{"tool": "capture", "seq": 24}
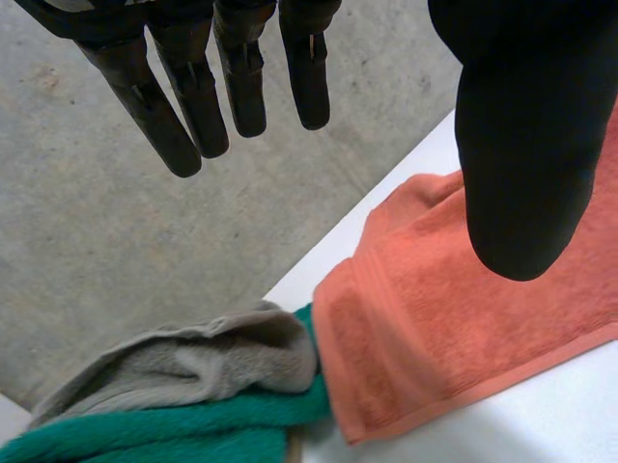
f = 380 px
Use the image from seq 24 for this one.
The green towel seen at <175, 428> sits 20.9 cm from the camera.
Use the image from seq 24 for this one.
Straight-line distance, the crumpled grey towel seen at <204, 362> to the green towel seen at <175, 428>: 3.9 cm.
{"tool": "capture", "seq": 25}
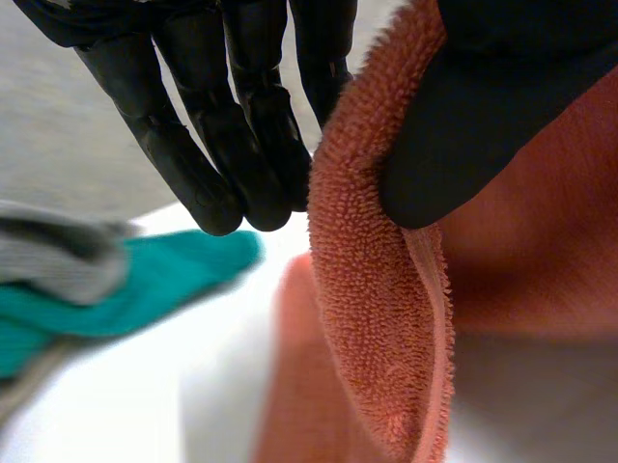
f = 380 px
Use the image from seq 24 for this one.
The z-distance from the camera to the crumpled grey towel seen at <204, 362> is 23.3 cm.
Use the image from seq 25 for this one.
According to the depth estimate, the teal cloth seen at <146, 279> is 30.7 cm from the camera.
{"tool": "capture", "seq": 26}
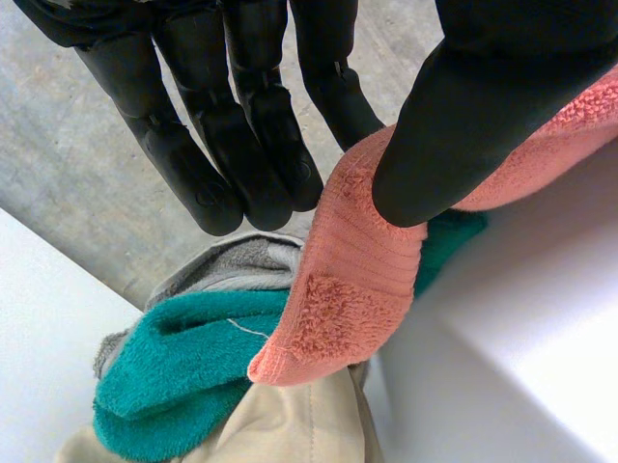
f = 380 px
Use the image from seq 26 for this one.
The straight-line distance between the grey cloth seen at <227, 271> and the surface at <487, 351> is 19.7 cm.
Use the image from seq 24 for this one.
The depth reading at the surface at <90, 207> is 50.8 cm.
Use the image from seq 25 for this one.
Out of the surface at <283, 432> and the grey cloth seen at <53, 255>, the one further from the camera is the grey cloth seen at <53, 255>.
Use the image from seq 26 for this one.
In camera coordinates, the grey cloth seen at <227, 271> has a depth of 30.6 cm.
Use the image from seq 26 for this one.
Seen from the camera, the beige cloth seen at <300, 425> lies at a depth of 21.5 cm.
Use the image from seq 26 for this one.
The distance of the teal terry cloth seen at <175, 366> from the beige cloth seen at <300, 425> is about 8.2 cm.
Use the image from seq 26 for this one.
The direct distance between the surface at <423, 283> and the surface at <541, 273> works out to 9.2 cm.
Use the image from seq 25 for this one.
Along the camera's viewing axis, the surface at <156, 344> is 27.0 cm out.
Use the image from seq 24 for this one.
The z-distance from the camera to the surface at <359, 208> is 62.5 cm.
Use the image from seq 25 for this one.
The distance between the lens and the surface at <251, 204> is 12.3 cm.
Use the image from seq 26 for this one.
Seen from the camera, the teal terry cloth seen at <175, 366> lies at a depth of 22.8 cm.
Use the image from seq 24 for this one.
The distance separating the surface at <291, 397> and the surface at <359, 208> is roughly 40.5 cm.
